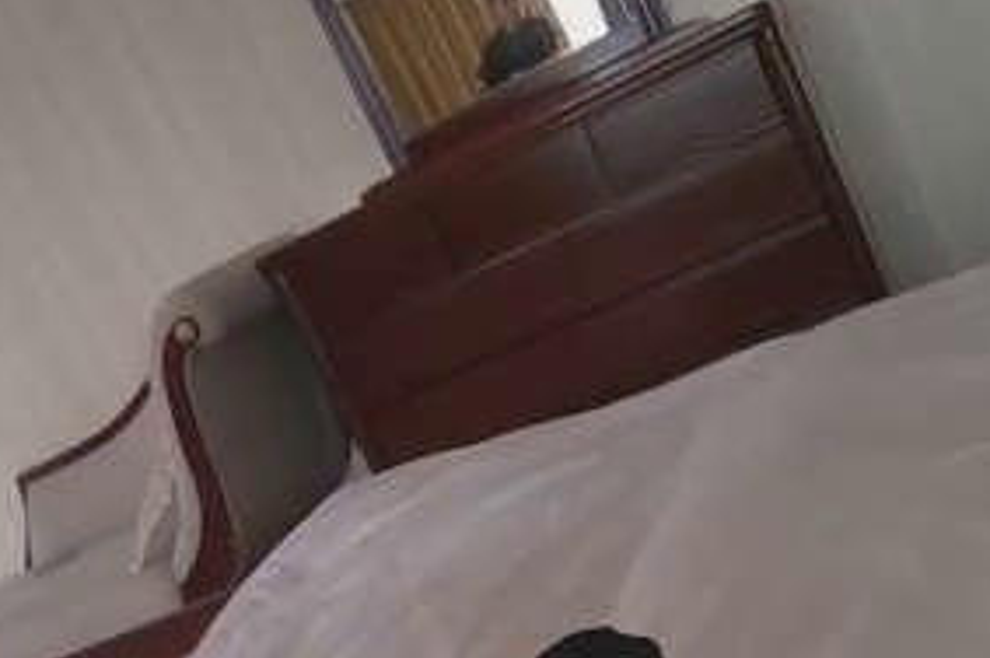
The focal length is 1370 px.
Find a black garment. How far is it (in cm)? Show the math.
Position in the image: (526, 47)
Opposite edges: (480, 66), (556, 28)
Span in the image = sqrt((556 - 480)**2 + (66 - 28)**2) = 85 px
Actual span ~ 18.6 cm
Depth = focal length * actual span / span in the image = 1370 * 18.6 / 85 = 299.8 cm
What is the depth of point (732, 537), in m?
0.82
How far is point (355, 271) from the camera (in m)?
2.92
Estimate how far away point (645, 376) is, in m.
2.81
